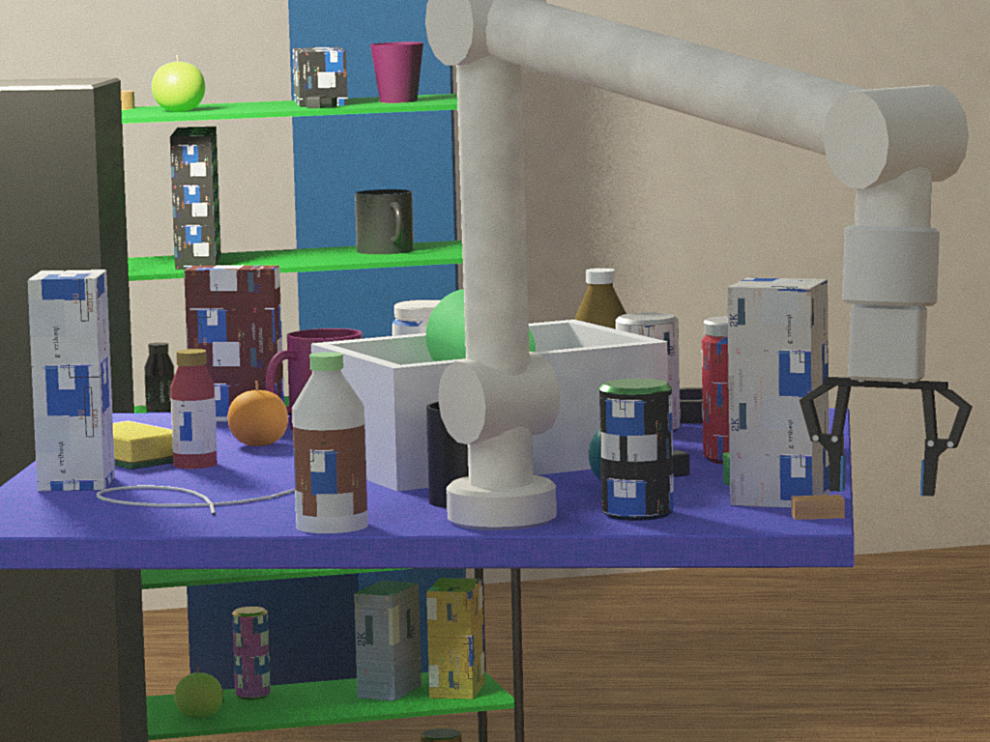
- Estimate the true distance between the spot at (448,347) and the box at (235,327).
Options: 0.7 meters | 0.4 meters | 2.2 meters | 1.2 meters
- 0.4 meters
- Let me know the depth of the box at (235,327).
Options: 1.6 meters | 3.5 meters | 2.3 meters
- 3.5 meters
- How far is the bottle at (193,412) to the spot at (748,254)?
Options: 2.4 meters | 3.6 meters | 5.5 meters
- 3.6 meters
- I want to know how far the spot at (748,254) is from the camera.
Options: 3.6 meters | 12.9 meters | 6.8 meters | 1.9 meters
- 6.8 meters
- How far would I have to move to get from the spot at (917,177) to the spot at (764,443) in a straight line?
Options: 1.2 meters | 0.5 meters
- 0.5 meters
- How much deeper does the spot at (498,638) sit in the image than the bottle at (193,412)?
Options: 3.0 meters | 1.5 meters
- 3.0 meters
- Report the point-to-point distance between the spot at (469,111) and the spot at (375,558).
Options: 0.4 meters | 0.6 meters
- 0.4 meters
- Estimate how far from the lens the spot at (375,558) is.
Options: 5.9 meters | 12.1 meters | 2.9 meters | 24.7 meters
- 2.9 meters
